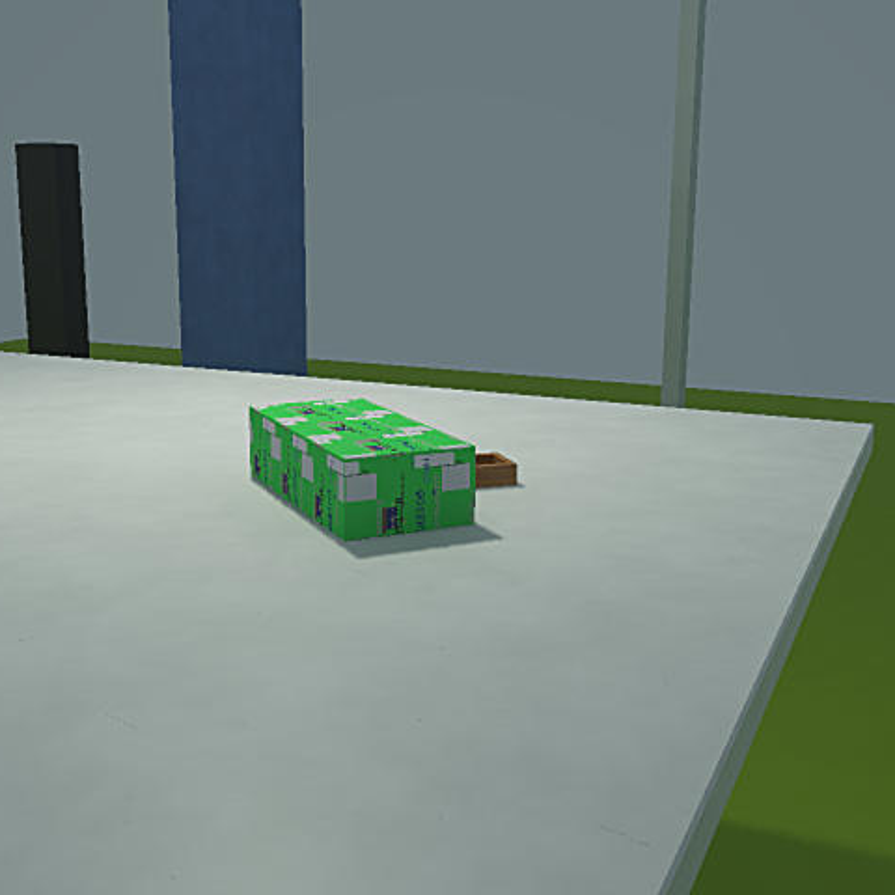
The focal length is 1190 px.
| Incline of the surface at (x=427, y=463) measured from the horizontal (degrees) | 90 |
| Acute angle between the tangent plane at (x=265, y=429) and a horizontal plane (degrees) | 89 |
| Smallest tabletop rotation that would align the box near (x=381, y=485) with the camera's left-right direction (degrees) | 64 |
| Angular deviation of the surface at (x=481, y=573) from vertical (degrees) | 90 |
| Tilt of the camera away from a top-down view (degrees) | 78 |
